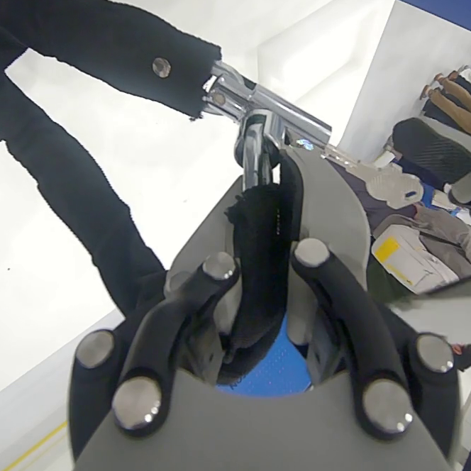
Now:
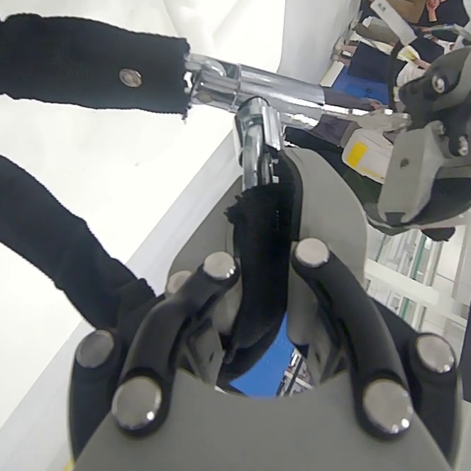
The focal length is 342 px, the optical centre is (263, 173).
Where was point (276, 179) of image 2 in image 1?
moved
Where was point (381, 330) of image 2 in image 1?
on the gripper
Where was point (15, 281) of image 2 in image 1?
[41, 275]
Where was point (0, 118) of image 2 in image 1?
[90, 129]
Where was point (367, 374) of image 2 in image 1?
on the gripper
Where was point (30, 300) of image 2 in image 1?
[45, 297]
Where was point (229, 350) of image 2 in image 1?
on the gripper
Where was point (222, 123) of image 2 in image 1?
hidden
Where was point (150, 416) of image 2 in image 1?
on the gripper
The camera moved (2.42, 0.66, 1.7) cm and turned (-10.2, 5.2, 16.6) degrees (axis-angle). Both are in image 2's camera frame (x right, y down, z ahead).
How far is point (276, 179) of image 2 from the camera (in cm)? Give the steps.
Match in image 1: it moved, so can't triangulate
Estimated depth ≈ 11.2 cm
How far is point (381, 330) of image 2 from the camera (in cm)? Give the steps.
Match in image 1: it moves with the camera, so can't triangulate
Estimated depth ≈ 6.8 cm
